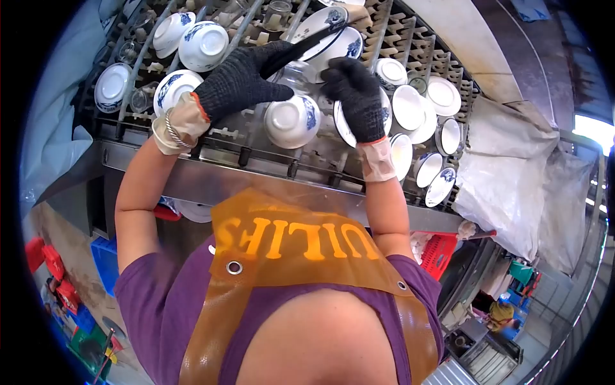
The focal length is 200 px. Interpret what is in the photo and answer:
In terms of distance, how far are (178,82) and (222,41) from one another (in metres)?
0.112

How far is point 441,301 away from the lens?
159.8cm

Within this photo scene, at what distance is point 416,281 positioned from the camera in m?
0.231

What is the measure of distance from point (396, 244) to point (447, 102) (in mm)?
476

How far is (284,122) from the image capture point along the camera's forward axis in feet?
1.077

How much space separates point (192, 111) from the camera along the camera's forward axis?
6.40 inches

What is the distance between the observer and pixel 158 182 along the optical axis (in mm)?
203

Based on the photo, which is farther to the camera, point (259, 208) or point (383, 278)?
point (259, 208)

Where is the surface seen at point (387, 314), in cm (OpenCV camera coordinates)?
(6.4, 11.9, 15.4)

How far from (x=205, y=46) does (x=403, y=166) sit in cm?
50.9

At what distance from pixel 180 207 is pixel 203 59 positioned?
2.612 feet

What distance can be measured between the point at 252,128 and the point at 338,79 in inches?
6.94

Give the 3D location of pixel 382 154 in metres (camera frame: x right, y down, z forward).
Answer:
(0.090, -0.054, 0.279)

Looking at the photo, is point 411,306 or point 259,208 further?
point 259,208

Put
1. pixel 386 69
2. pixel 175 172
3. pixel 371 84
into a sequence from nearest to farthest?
pixel 371 84
pixel 175 172
pixel 386 69

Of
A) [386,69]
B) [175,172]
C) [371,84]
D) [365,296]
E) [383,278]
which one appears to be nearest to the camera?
[365,296]

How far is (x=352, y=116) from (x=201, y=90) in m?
0.193

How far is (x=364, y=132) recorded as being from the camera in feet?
0.857

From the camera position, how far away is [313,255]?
0.199 m

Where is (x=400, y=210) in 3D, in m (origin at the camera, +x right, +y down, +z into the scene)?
(0.140, 0.036, 0.332)

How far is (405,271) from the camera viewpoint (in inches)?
9.64

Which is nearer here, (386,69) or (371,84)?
(371,84)

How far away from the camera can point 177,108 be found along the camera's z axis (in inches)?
6.29
